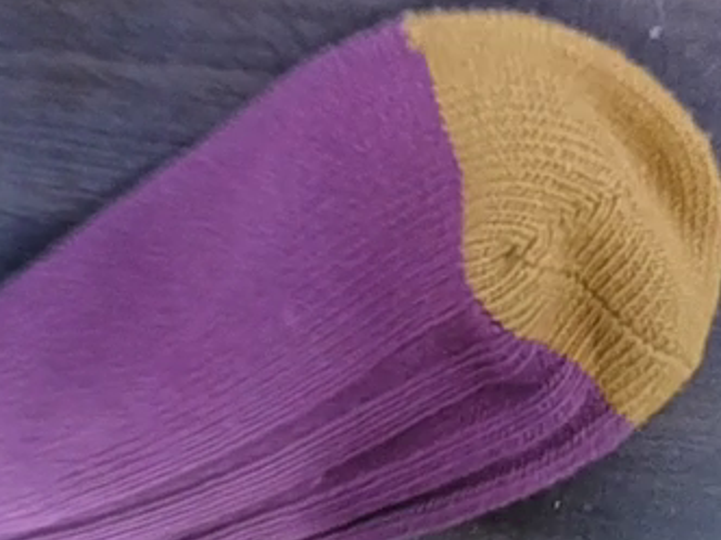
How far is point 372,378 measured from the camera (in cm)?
11.4

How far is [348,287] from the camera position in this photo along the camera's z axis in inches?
4.42

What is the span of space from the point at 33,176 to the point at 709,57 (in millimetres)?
118

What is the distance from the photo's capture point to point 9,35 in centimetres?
12.0

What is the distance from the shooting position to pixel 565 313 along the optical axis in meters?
0.109

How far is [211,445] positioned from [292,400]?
1.6cm

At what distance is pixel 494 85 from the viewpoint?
0.107 m

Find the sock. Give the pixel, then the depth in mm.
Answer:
[274, 298], 113 mm

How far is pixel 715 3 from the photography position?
0.348ft

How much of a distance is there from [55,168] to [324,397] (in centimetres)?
6.2

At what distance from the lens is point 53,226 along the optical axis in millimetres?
123

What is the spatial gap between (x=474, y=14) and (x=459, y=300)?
0.143 ft

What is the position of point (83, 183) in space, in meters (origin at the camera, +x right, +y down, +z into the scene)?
(-0.048, -0.015, 0.121)

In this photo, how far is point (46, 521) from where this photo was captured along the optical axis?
0.395 ft

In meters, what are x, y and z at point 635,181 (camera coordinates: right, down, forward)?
(0.041, -0.012, 0.104)
